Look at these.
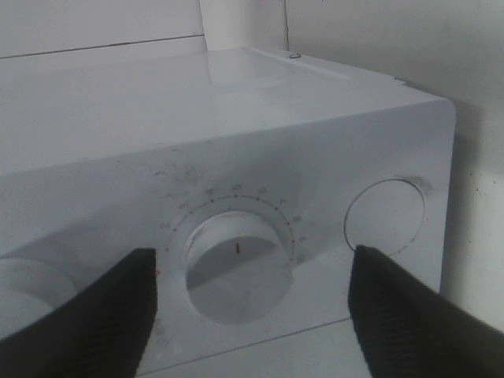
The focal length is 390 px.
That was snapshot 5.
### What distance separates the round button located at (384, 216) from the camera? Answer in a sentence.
From the look of it, the round button located at (384, 216) is 157 mm from the camera.

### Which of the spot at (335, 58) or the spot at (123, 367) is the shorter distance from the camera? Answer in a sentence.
Between the spot at (335, 58) and the spot at (123, 367), the lens is nearest to the spot at (123, 367).

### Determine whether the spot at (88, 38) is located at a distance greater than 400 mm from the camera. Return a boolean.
True

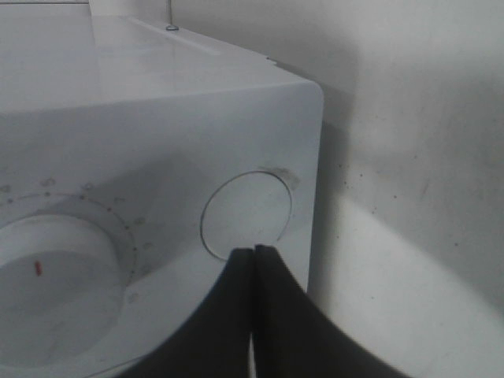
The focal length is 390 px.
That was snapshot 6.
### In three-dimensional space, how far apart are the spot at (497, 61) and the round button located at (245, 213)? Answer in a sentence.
The estimated distance from the round button located at (245, 213) to the spot at (497, 61) is 85 mm.

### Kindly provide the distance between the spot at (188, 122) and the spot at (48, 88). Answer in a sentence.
The estimated distance from the spot at (48, 88) to the spot at (188, 122) is 42 mm.

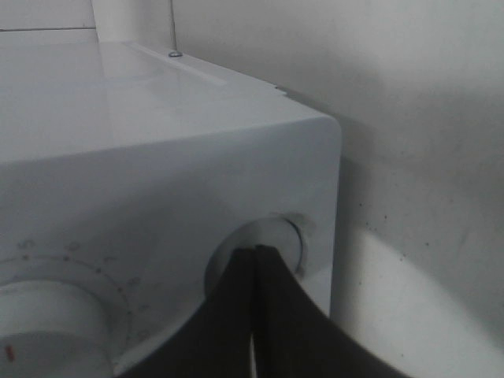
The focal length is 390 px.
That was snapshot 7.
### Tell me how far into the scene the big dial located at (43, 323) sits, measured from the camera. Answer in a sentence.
Looking through the camera, the big dial located at (43, 323) is about 84 mm away.

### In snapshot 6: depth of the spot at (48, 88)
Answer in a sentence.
From where the picture was taken, the spot at (48, 88) is about 116 mm away.

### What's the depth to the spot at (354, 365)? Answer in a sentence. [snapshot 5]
Seen from the camera, the spot at (354, 365) lies at a depth of 186 mm.

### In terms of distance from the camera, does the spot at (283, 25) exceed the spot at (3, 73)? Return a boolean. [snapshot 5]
False

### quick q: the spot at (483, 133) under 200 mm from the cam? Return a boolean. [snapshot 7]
True

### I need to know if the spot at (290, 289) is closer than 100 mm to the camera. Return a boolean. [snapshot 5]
False

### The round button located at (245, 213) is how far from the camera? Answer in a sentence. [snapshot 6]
Along the camera's viewing axis, the round button located at (245, 213) is 138 mm out.

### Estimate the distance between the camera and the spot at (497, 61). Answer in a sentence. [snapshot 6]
The camera's distance to the spot at (497, 61) comes out to 95 mm.

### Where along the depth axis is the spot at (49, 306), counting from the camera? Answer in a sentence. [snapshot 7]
The distance between the lens and the spot at (49, 306) is 86 mm.

